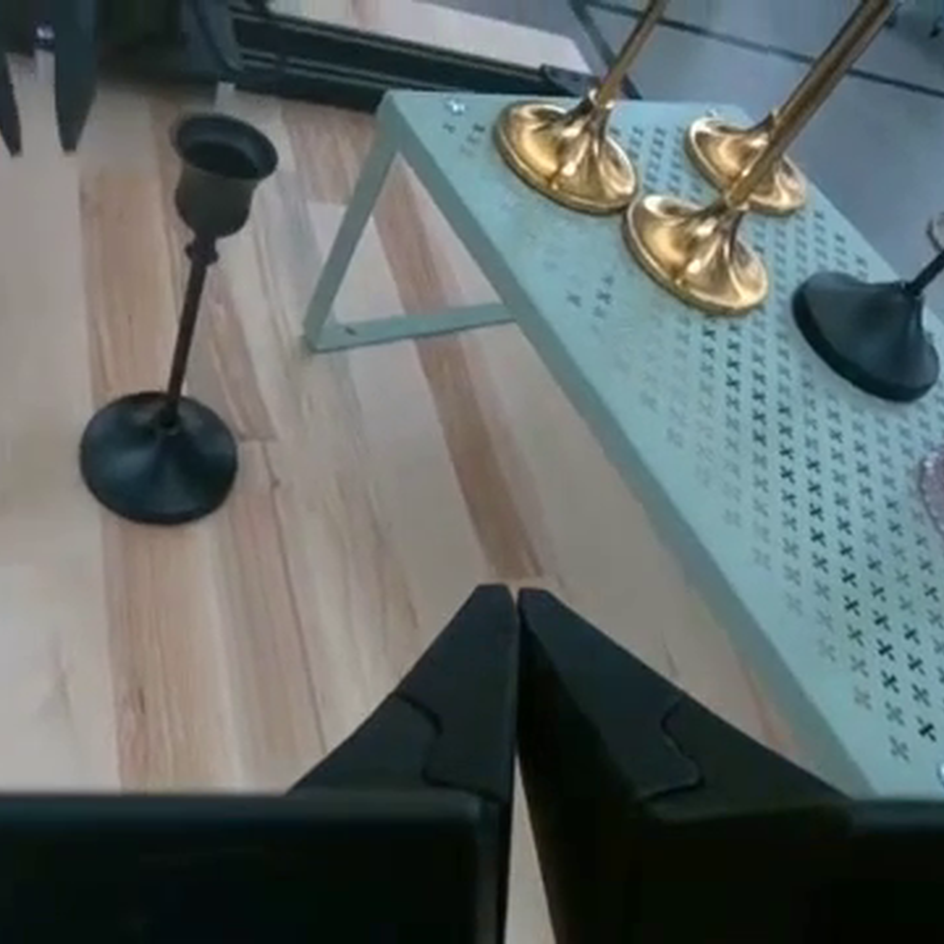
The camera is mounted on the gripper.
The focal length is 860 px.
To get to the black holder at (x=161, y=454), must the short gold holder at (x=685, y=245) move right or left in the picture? left
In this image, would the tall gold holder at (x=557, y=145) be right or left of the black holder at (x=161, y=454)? right
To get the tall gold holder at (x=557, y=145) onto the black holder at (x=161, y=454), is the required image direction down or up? down
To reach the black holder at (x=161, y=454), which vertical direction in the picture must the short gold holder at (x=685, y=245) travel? down
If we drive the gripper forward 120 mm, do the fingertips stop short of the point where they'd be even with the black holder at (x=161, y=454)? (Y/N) Y
